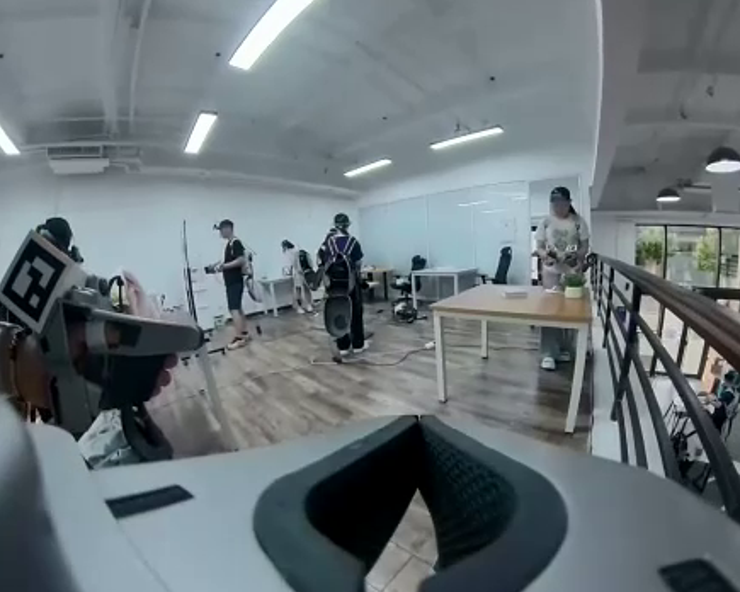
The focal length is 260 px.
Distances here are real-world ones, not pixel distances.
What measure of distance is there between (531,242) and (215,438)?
498.1 cm

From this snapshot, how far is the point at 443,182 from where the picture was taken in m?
5.021

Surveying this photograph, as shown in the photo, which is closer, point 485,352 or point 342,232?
point 485,352

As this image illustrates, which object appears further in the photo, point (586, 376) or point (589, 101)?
point (589, 101)

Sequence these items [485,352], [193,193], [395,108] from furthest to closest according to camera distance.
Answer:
1. [193,193]
2. [395,108]
3. [485,352]

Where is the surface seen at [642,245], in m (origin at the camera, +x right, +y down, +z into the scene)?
(6.897, -1.304, 4.289)

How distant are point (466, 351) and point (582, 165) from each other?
3.753 meters

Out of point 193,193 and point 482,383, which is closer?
point 482,383

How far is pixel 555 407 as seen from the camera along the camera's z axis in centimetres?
141.9

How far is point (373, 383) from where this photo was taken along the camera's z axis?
88.43 inches

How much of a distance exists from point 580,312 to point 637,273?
365mm

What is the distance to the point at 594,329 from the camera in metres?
2.367

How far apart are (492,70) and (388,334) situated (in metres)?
4.094

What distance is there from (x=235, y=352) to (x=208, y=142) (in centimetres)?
384.5

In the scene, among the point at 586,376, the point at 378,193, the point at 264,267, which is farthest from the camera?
the point at 378,193

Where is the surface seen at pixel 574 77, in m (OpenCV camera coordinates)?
(2.706, -3.150, 2.203)

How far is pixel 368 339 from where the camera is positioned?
3.484 metres

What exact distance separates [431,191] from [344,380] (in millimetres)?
4487

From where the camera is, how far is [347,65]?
290.1 centimetres

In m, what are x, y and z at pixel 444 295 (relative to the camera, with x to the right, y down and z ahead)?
(1.596, -0.015, 5.350)

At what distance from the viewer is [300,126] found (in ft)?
14.939

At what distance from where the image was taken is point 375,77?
313.5 cm

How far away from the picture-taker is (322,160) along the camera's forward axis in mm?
5805
